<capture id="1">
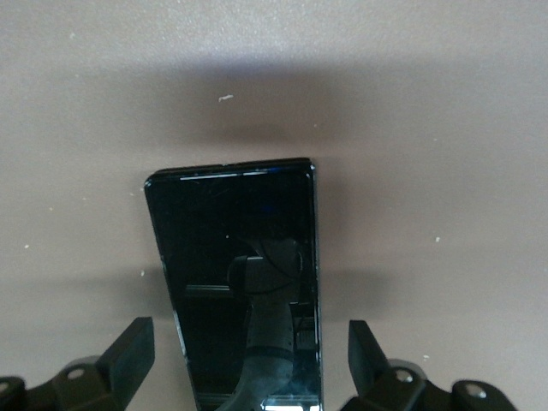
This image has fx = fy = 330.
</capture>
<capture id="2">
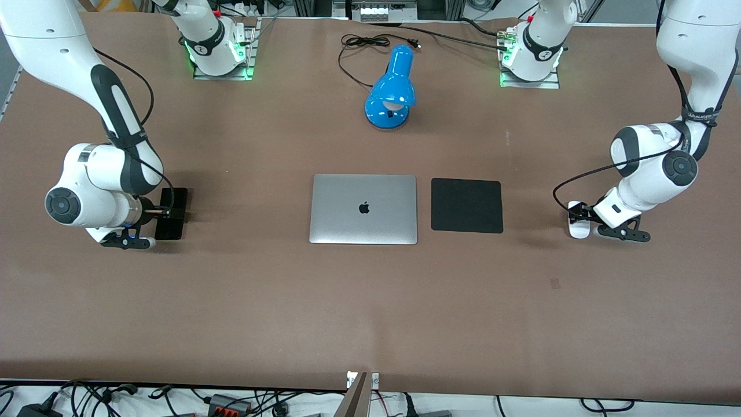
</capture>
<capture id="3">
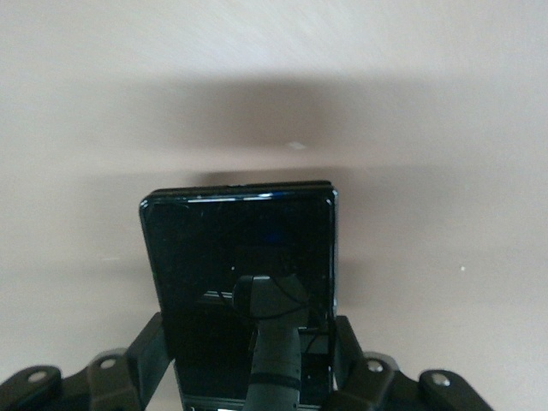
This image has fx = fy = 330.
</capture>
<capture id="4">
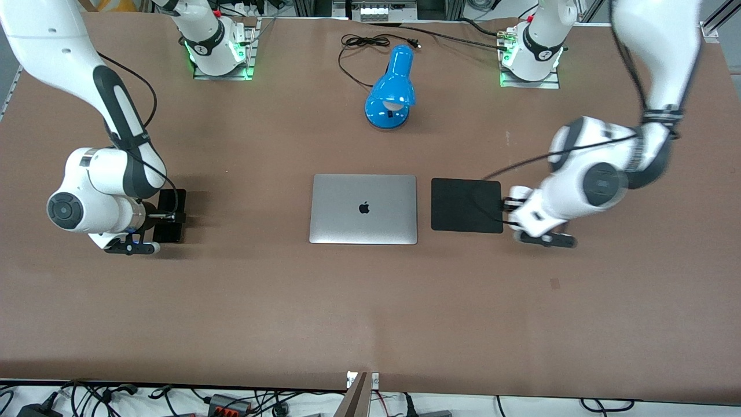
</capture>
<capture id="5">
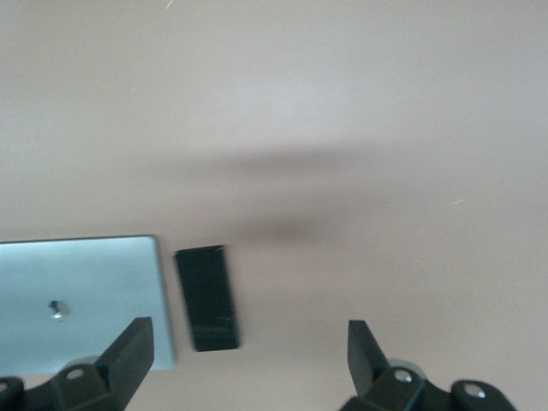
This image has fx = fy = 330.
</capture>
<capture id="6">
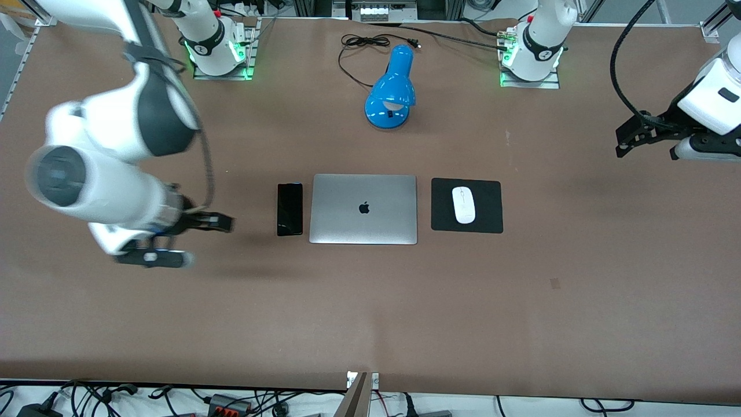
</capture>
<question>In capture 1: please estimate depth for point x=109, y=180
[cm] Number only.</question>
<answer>14.3</answer>
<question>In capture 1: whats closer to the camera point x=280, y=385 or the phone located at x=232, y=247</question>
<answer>phone located at x=232, y=247</answer>
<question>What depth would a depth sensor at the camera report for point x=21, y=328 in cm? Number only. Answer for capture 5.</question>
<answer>48.6</answer>
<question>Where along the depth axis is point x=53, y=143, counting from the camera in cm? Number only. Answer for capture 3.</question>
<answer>15.6</answer>
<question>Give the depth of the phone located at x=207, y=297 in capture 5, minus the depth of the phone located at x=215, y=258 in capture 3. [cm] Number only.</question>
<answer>34.7</answer>
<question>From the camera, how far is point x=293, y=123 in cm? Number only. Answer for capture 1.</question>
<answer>13.5</answer>
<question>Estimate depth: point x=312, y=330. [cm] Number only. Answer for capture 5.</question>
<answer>48.4</answer>
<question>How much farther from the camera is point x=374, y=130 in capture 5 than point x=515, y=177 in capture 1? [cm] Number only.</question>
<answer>27.5</answer>
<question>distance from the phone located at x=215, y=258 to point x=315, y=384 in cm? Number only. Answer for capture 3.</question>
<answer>7.3</answer>
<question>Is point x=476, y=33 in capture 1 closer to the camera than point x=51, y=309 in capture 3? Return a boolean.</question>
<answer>True</answer>
